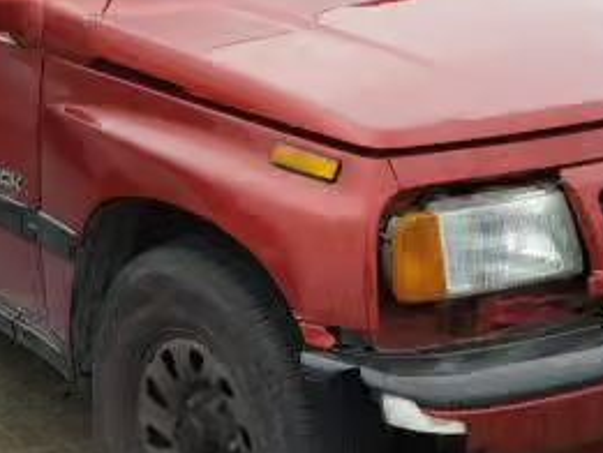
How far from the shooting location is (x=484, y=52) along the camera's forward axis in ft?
9.15

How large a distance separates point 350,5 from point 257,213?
0.68 metres

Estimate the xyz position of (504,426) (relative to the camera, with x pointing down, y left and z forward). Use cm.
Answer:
(35, -35, 244)

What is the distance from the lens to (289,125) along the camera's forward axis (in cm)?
258

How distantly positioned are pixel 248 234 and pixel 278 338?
21 centimetres

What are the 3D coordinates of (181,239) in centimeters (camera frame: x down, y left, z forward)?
(3, 25, 292)

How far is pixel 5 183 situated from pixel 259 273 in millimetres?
921

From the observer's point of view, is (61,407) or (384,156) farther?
(61,407)

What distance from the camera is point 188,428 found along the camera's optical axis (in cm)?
294

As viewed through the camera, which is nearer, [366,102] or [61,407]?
[366,102]

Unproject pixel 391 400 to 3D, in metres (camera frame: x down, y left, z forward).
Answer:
(0.30, -0.16, 2.44)

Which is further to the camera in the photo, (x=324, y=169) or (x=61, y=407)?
(x=61, y=407)

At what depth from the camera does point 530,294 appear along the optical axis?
2567mm

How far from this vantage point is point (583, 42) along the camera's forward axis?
9.51 ft

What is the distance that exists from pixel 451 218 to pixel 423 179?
9 centimetres

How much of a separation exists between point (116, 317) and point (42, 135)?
478 mm

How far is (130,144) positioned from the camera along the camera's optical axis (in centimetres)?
290

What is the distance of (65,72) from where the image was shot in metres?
3.10

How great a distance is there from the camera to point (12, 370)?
14.2 ft

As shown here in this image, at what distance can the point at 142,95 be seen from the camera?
2911mm

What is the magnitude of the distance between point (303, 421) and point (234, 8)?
939 mm
